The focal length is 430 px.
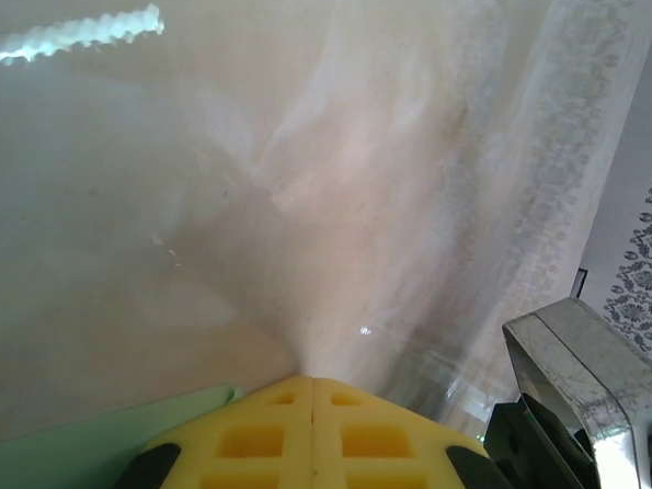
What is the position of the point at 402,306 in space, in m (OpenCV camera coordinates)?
(0.022, 0.018, 0.127)

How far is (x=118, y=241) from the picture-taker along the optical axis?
5.1 centimetres

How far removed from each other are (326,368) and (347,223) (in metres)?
0.037

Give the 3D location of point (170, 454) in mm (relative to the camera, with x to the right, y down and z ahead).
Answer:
(-22, 30, 60)

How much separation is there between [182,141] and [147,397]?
37 mm

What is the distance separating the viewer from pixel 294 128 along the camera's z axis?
68mm

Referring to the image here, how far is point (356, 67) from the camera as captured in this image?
0.075 m

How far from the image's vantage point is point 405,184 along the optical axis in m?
0.104

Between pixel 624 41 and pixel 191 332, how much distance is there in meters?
0.331

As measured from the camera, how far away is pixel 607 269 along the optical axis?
613 mm

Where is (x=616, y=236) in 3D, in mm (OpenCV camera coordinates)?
(385, -11, 582)

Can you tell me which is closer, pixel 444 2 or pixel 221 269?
pixel 221 269

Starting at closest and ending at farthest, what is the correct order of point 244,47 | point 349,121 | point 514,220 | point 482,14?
point 244,47, point 349,121, point 482,14, point 514,220

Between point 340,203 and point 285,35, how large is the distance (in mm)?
34

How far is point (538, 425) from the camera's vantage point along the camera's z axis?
14.8 cm

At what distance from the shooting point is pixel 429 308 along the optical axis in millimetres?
146

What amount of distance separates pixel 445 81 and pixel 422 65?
0.044 feet

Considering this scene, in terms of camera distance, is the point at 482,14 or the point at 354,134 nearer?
the point at 354,134

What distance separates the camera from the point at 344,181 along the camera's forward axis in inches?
3.30

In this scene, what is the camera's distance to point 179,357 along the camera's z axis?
0.064m

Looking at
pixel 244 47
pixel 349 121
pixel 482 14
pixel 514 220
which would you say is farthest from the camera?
pixel 514 220

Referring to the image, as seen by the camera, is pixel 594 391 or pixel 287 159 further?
pixel 594 391

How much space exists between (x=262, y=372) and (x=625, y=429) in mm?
76
